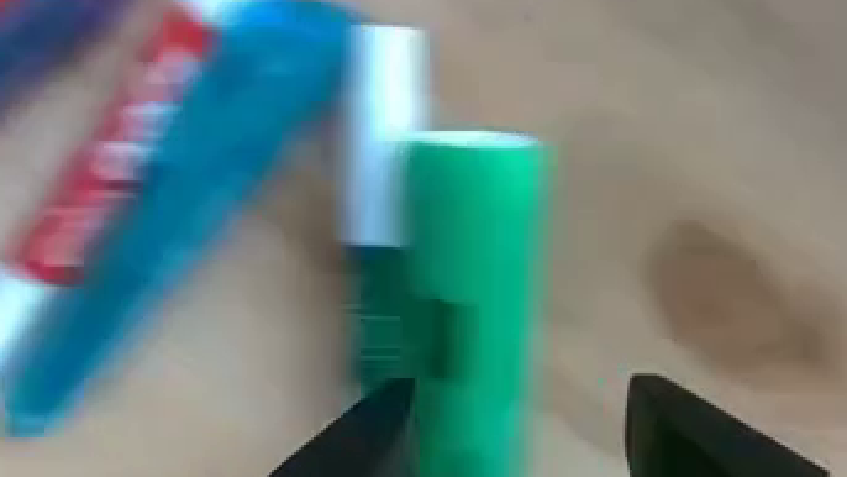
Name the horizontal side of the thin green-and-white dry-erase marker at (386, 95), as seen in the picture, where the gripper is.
right
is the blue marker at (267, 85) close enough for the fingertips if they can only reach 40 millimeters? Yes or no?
No.
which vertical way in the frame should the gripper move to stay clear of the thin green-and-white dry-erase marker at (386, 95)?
down
